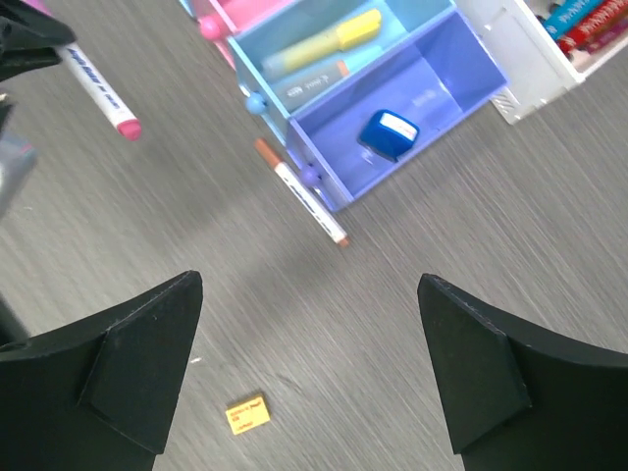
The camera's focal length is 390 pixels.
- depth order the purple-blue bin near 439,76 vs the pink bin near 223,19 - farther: The purple-blue bin
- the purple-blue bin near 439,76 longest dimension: 17.4 cm
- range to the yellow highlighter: 34.1 cm
